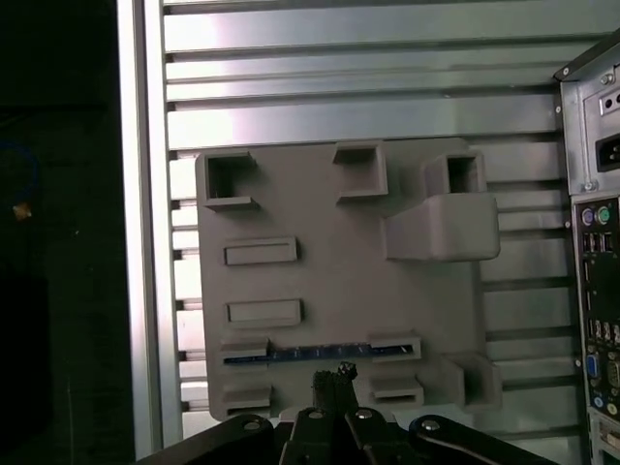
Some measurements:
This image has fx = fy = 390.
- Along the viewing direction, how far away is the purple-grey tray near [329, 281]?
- Its depth is about 29.7 cm.
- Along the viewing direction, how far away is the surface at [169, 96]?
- Its depth is about 30.8 cm.
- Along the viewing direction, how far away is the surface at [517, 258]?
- Its depth is about 30.7 cm.
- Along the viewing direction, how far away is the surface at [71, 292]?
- Its depth is about 109.5 cm.
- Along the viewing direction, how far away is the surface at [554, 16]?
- Its depth is about 31.3 cm.
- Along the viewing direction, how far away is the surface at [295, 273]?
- Its depth is about 29.7 cm.
